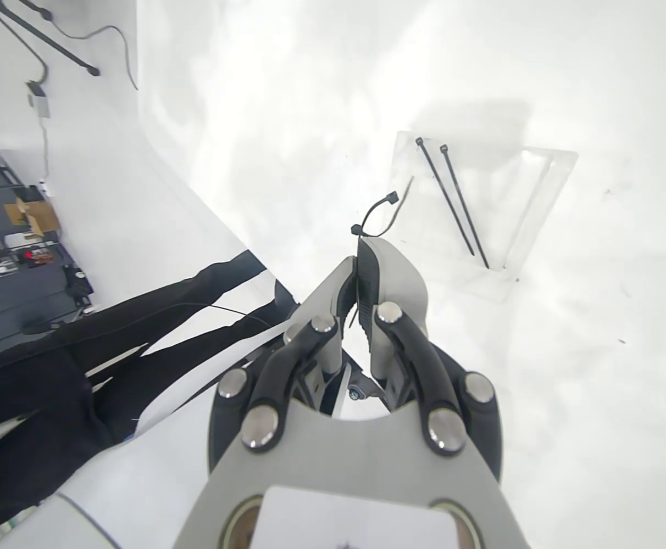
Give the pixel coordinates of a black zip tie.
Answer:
(357, 230)

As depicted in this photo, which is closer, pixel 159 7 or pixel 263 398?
pixel 263 398

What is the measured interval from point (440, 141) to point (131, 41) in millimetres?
2011

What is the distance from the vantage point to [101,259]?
3.075m

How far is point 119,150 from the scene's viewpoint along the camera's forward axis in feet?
6.067

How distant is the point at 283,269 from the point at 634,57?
31.9 cm

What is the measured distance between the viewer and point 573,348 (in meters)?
0.169

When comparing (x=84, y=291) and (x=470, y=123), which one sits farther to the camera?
(x=84, y=291)

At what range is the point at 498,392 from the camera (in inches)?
8.69

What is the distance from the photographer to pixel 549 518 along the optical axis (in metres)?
0.247

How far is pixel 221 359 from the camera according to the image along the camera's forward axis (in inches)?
16.23

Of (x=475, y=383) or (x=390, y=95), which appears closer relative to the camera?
(x=475, y=383)

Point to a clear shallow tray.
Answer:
[559, 163]

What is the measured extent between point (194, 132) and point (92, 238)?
142.71 inches

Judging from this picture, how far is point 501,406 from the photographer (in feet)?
0.738

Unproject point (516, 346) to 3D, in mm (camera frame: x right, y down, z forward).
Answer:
(152, 59, 193)

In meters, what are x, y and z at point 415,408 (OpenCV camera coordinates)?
(0.021, 0.034, 0.063)

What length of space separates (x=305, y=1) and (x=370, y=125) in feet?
0.338

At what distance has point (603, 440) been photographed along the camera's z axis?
18.5 cm
